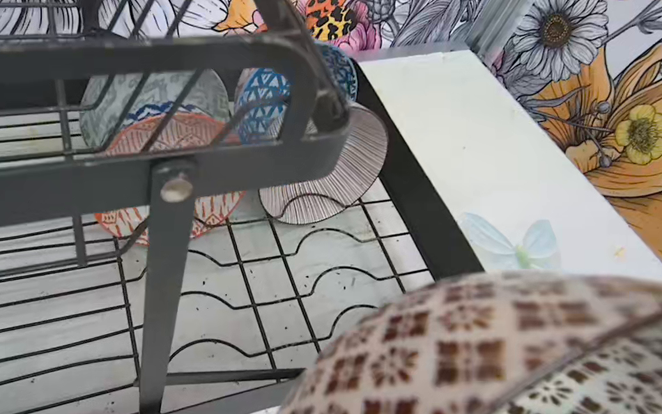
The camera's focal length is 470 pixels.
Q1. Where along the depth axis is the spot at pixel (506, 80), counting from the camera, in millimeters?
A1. approx. 763 millimeters

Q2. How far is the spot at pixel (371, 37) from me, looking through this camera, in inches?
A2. approx. 25.8 inches

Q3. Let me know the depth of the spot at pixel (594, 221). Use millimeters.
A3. approx. 568 millimeters

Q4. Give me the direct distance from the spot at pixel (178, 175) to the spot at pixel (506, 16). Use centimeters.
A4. approx. 71.7 centimeters

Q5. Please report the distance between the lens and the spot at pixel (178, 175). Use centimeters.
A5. approx. 11.2 centimeters

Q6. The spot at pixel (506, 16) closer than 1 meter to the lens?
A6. yes

